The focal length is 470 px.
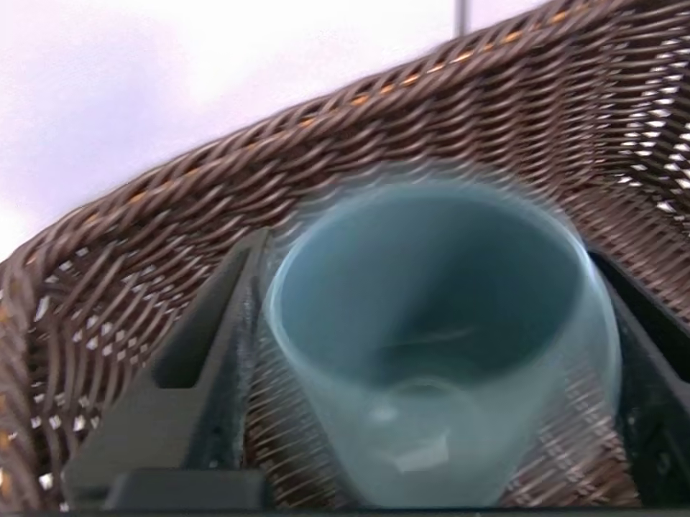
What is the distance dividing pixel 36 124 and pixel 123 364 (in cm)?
8.4

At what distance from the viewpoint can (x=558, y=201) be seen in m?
0.239

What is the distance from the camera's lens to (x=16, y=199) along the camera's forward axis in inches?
6.23

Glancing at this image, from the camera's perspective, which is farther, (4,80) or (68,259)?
(68,259)

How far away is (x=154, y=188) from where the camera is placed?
15.9cm

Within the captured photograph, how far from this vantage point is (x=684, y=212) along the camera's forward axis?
0.211m

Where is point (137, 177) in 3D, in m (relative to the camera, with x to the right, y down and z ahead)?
(-0.071, -0.028, 0.165)

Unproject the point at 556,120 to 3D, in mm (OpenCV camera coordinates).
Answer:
(96, -62, 202)

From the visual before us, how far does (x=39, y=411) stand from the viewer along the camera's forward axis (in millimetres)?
137

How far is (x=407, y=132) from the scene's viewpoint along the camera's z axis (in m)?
0.176

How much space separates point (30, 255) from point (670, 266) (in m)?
0.262

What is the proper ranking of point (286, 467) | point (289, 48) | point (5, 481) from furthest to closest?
point (286, 467)
point (289, 48)
point (5, 481)

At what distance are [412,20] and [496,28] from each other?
0.035 m

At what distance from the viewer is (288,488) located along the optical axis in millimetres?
198

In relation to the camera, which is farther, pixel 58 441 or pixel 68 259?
pixel 68 259

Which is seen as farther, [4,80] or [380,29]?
[380,29]

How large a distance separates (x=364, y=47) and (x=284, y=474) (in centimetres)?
17.4

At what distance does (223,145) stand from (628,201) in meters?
0.201

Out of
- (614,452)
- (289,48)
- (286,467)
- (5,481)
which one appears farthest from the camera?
(286,467)

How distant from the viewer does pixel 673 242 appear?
8.42 inches

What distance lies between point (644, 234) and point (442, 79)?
0.449 feet

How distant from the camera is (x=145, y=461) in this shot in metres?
0.071

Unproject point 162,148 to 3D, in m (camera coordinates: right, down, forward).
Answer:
(-0.062, -0.038, 0.163)
